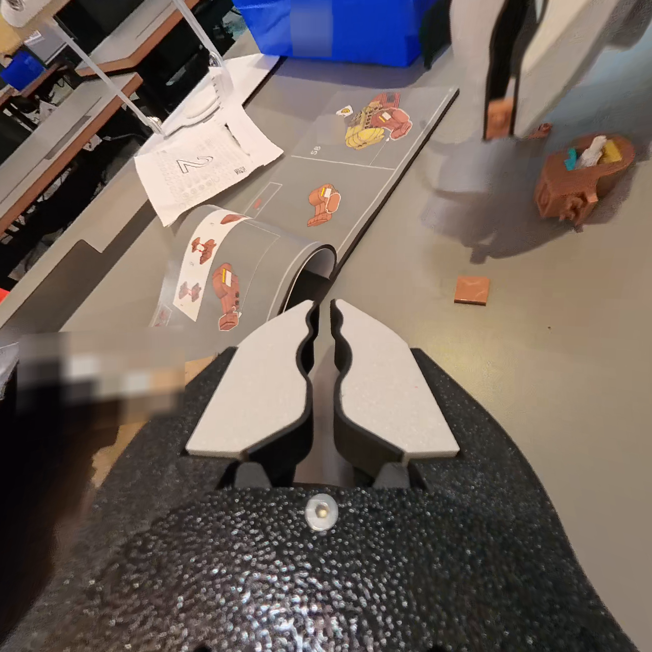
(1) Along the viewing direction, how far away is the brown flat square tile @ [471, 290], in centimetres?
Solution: Roughly 15.2 centimetres.
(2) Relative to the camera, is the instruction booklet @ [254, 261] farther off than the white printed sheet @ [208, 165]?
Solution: no
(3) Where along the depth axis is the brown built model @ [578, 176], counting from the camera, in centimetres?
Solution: About 14.0 centimetres.
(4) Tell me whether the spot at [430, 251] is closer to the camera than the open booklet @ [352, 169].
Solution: yes
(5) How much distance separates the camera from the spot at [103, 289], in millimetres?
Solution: The depth is 302 millimetres.
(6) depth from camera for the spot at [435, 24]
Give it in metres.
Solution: 0.154 metres, roughly.
